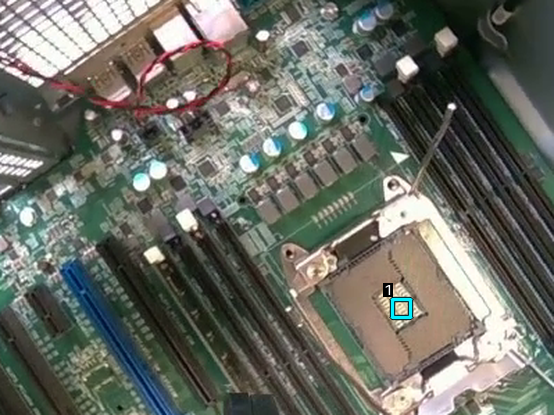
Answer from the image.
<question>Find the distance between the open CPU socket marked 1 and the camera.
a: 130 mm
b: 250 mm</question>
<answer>b</answer>
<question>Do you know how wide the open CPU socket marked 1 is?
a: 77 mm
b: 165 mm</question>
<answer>a</answer>
